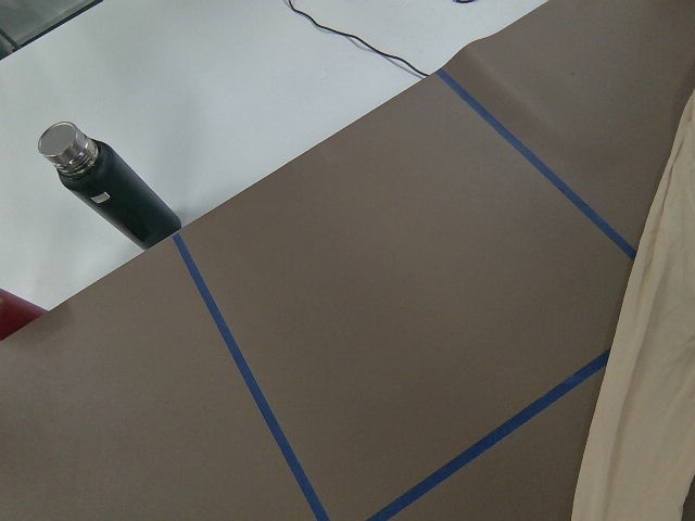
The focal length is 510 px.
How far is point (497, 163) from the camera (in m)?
0.59
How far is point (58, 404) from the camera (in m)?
0.56
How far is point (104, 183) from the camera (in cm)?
59.7
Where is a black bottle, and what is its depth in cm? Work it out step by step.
Location: (90, 168)
Opposite edges: (91, 206), (125, 164)
Apparent size = sqrt((125 - 91)**2 + (206 - 164)**2) = 54 px
Real size ~ 6.6 cm
Distance = focal length * real size / apparent size = 510 * 6.6 / 54 = 62.3 cm
